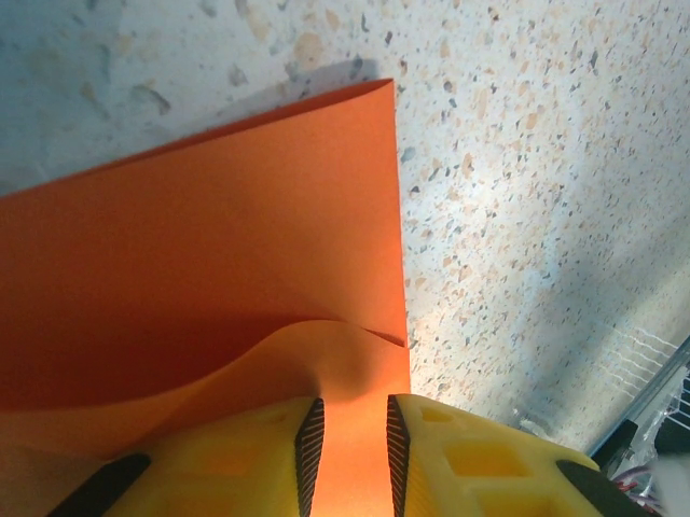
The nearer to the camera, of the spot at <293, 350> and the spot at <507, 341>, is the spot at <293, 350>.
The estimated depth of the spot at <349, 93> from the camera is 66 mm.
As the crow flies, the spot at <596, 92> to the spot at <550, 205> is 33 mm.
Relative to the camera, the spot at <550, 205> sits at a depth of 125 mm.
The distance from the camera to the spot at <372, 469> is 116 mm.
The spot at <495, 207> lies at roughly 107 mm from the camera.
